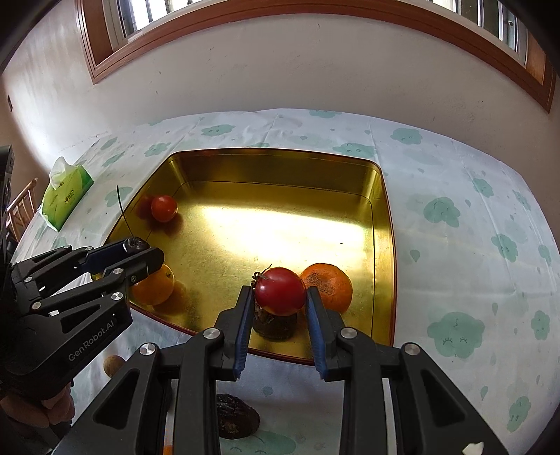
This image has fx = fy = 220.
**If a laser pointer's dot moved from the orange seen at (333,283) to the dark wrinkled fruit seen at (238,419) on a screen displaying this picture, would it travel left or right?**
left

**If a robot used the orange seen at (333,283)'s position as its estimate of where the dark wrinkled fruit seen at (238,419) is, which way would that estimate be off in the image, right or left?**
right

**With image rows numbered from the top starting at zero, is the row number of the red tomato seen at (280,293) larger than that of the dark wrinkled fruit seen at (238,419)?**
no

